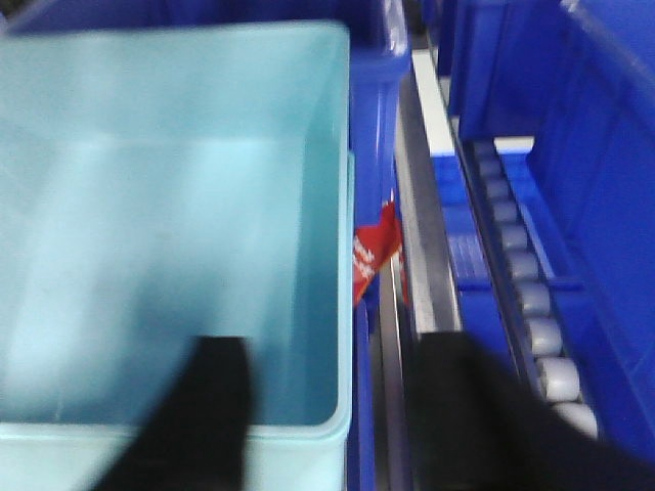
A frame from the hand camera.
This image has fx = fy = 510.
<question>The dark blue bin at pixel (373, 124) to the point at (320, 90), how far?</question>
<answer>Around 0.044m.</answer>
<question>distance the point at (551, 207) and the point at (640, 212)</question>
<answer>Around 0.159m.</answer>
<question>From where this photo was taken, how far away is the dark blue bin at pixel (373, 124)?</question>
<answer>Around 0.362m.</answer>
<question>Please report the distance between the lens and the point at (576, 153).</question>
<answer>Around 0.444m.</answer>
<question>In this picture, how far from the camera is the point at (120, 373)?</question>
<answer>Around 0.301m.</answer>
<question>Give me the range from the camera to the point at (640, 212).</question>
<answer>Around 0.351m.</answer>
<question>If I'm looking through this camera, how far away is the point at (320, 90)?</question>
<answer>Around 0.351m.</answer>
<question>How far does the point at (22, 115) lie from the point of view of this shot?</question>
<answer>Around 0.371m.</answer>
